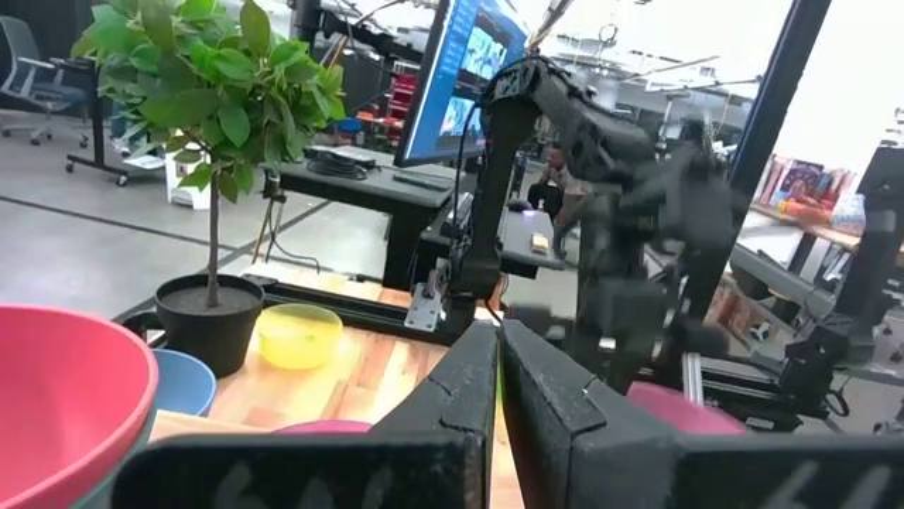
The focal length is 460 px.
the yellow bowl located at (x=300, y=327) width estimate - 11 centimetres.
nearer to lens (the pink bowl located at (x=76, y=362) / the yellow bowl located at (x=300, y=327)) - The pink bowl.
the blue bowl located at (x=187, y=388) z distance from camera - 46 centimetres.
